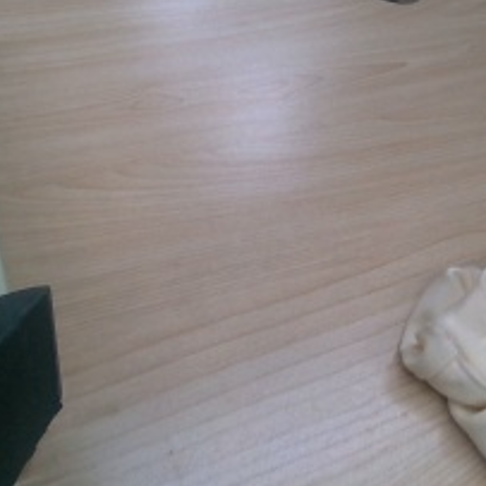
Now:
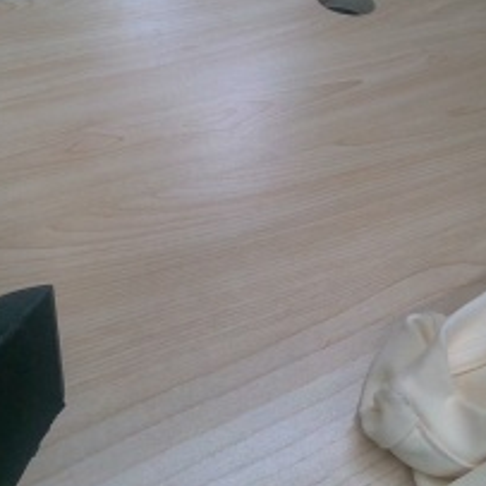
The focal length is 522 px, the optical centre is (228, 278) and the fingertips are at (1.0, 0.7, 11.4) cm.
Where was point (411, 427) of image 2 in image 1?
[450, 359]
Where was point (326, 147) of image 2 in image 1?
[372, 120]
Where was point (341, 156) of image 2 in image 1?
[385, 129]
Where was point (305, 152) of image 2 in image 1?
[351, 123]
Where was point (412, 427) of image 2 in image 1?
[451, 359]
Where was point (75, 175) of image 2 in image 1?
[139, 129]
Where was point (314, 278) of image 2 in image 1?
[360, 234]
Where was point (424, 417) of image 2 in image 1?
[463, 351]
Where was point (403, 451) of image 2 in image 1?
[441, 381]
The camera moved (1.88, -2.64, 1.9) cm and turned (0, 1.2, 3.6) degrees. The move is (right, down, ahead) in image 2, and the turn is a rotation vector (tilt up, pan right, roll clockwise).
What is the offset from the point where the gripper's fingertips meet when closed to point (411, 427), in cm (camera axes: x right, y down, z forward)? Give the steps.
Match in image 1: (450, 359)
Lens distortion: small
Without the rotation = (450, 359) rotated by (0, -1.2, -3.6) degrees = (442, 345)
Disparity in y = 345 - 427 = -82 px
Pixels from centre = 345 - 278 = 67 px
Depth = (focal length · move down - pixels from centre · move ahead) / disparity = (522 · (-2.64) - 67 · 1.9) / (-82) = (-1378.08 - 127.3) / (-82) = -1505.38 / (-82) = 18.4 cm
Right of the camera = (x - centre x) · depth / focal length = (411 - 228) · 18.4 / 522 = 6.5 cm
Down from the camera = (y - centre y) · depth / focal length = (427 - 278) · 18.4 / 522 = 5.3 cm
Offset = (right, down, depth) - fingertips = (6.5, 5.3, 18.4) - (1.0, 0.7, 11.4) = (5.5, 4.6, 7.0) cm
Between the fingers? no
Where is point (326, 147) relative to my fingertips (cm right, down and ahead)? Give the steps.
Match in image 1: (372, 120)
Lens distortion: small
Without the rotation = (372, 120) rotated by (0, -1.2, -3.6) degrees = (350, 113)
Disparity in y = 113 - 147 = -34 px
Pixels from centre = 113 - 278 = -165 px
Depth = (focal length · move down - pixels from centre · move ahead) / disparity = (522 · (-2.64) - (-165) · 1.9) / (-34) = (-1378.08 - (-313.5)) / (-34) = -1064.58 / (-34) = 31.3 cm
Right of the camera = (x - centre x) · depth / focal length = (326 - 228) · 31.3 / 522 = 5.9 cm
Down from the camera = (y - centre y) · depth / focal length = (147 - 278) · 31.3 / 522 = -7.9 cm
Offset = (right, down, depth) - fingertips = (5.9, -7.9, 31.3) - (1.0, 0.7, 11.4) = (4.9, -8.6, 19.9) cm
Between the fingers? no
